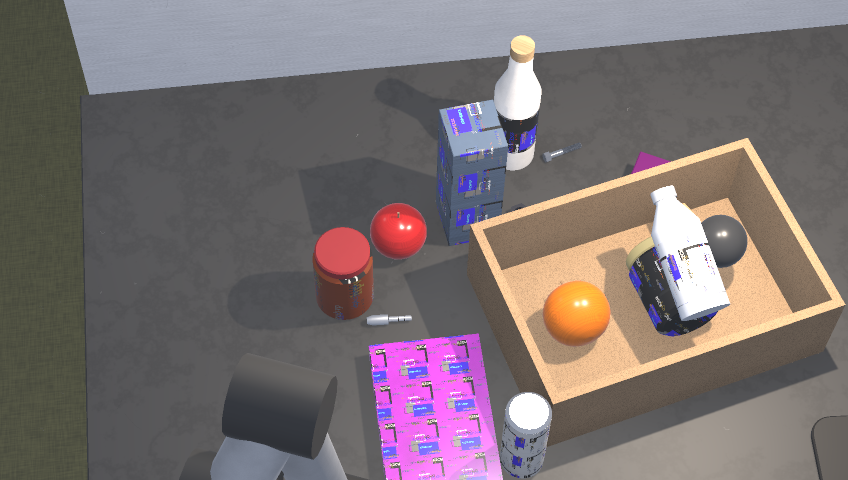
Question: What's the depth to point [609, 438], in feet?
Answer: 6.4 feet

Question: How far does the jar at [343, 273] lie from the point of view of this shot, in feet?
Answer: 6.4 feet

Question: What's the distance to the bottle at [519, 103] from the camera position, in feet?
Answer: 6.7 feet

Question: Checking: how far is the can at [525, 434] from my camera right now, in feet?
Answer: 6.0 feet

